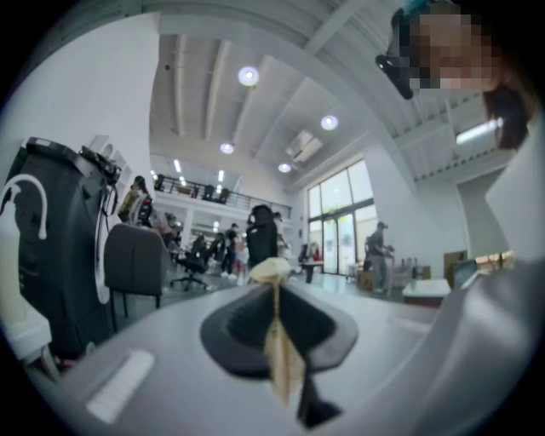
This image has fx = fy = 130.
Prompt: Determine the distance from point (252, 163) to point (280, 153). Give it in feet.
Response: 5.2

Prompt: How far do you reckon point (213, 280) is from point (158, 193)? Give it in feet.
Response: 14.2

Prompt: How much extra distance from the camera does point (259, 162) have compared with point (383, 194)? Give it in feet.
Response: 11.6

